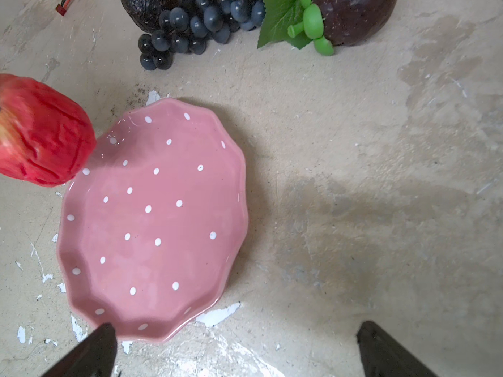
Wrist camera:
Query: Across and up/down, how far is the red apple seen at [32, 135] from where the TCP is pointing (cm)? Count right and down as positive.
Result: [-12.8, -5.3]
Query: How far is the dark brown fruit seen at [355, 12] from where the fingertips are (cm)?
Result: 19.9
Query: how far is the pink polka-dot fruit bowl seen at [154, 224] in front of gripper along the direction its pointing
Use cm.
Result: 12.3
